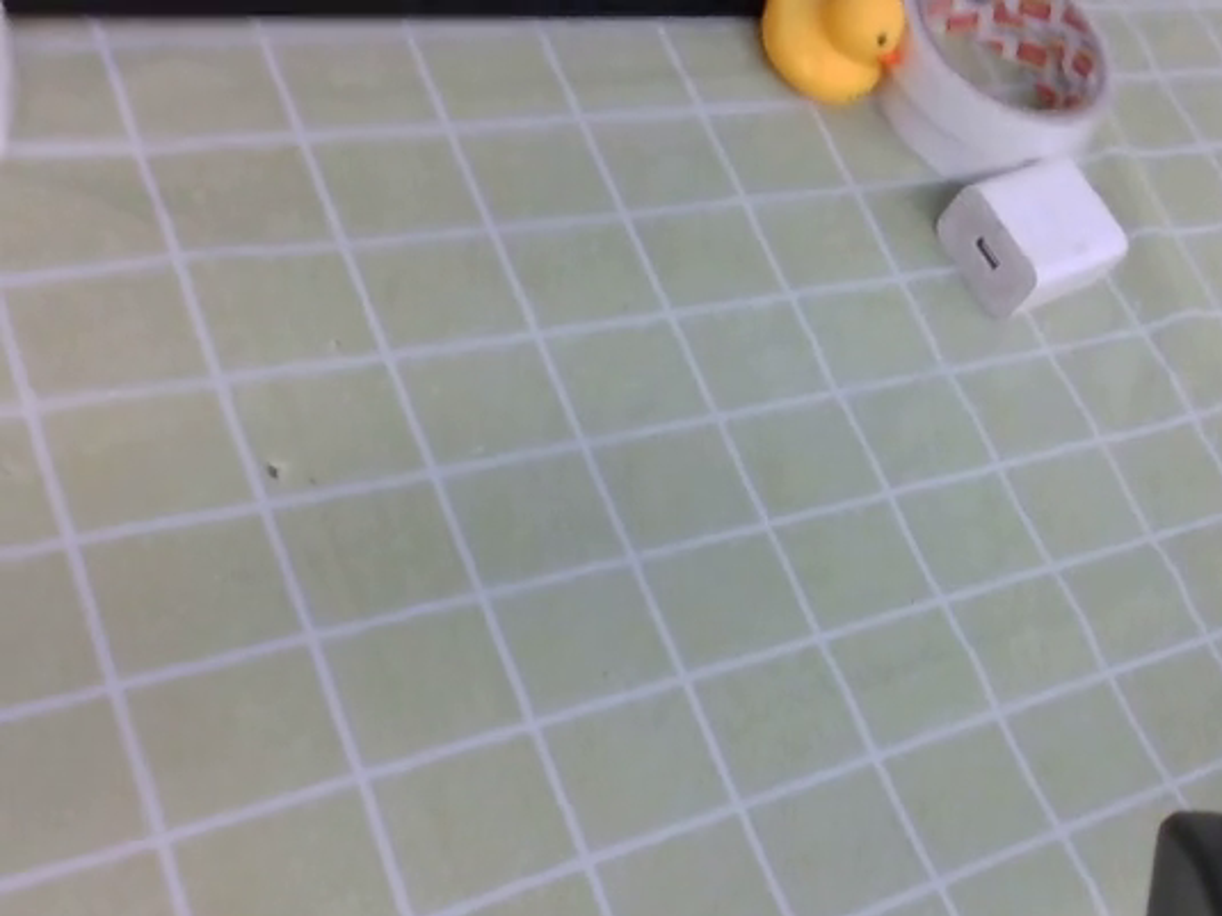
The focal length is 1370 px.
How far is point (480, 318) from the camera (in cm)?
42.6
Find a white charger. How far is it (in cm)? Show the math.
Position in the image: (1033, 234)
Edge pixels: (960, 269), (1101, 199)
Size in the image = √((1101 − 960)² + (269 − 199)²) = 157 px
Physical size ≈ 6.0 cm
Distance from the camera = focal length × physical size / size in the image = 1370 × 6.0 / 157 = 52.4 cm
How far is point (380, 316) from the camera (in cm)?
41.4
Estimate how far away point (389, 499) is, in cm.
38.8
